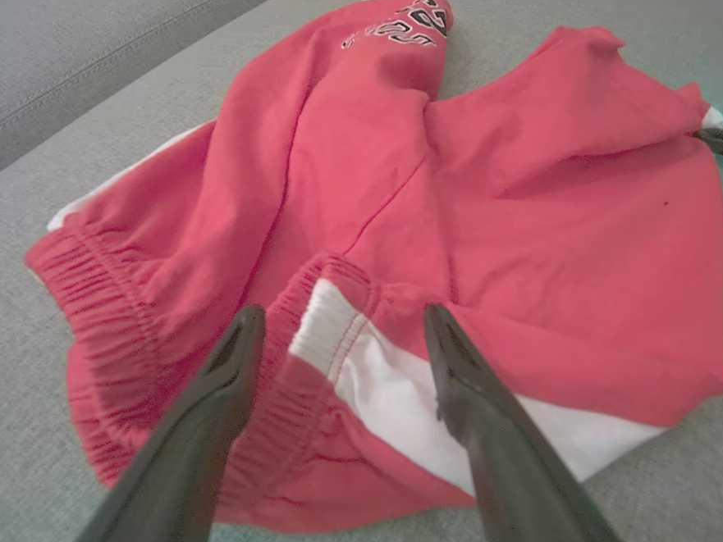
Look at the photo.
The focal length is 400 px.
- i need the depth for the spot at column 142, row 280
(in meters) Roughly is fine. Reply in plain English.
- The distance from the camera to the spot at column 142, row 280 is 0.11 meters.
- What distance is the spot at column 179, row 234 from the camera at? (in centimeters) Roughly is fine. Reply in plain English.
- In camera coordinates, the spot at column 179, row 234 has a depth of 13 centimeters.
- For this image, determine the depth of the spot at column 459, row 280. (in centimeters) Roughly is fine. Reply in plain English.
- The distance from the camera to the spot at column 459, row 280 is 14 centimeters.
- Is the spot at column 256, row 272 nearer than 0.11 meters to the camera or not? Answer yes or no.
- No.
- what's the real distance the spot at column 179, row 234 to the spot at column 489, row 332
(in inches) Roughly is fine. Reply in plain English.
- The distance from the spot at column 179, row 234 to the spot at column 489, row 332 is 4 inches.
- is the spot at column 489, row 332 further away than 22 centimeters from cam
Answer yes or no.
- No.
